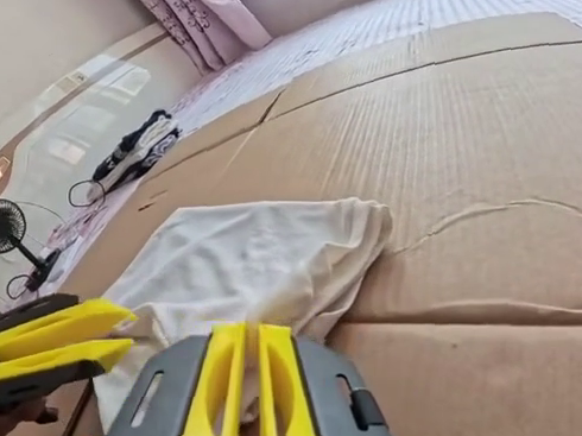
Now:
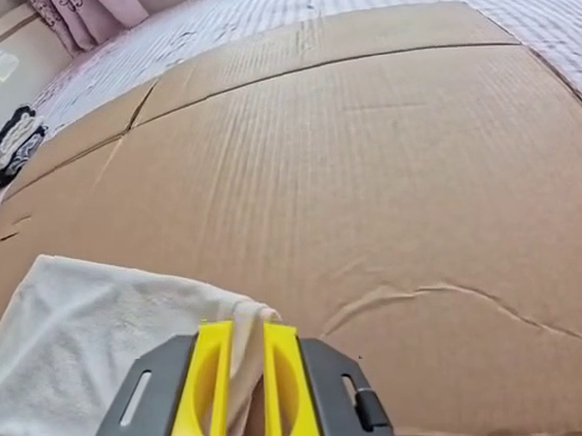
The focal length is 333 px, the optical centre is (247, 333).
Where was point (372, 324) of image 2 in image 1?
[469, 227]
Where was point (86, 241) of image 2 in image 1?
[221, 199]
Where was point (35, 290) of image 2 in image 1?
[172, 229]
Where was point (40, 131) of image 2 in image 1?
[175, 132]
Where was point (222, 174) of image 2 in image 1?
[345, 142]
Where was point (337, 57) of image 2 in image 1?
[443, 59]
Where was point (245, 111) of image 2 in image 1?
[365, 100]
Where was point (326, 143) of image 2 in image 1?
[432, 116]
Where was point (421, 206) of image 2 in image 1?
[510, 151]
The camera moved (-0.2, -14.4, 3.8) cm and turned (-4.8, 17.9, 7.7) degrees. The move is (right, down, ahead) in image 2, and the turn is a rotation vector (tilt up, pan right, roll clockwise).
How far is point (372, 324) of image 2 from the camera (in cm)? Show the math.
Same point in image 1: (469, 227)
Lens distortion: too large to triangulate
Depth by eye ~ 28.2 cm
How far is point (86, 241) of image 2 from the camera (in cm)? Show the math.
Same point in image 1: (221, 199)
Lens distortion: too large to triangulate
Depth by eye ~ 54.4 cm
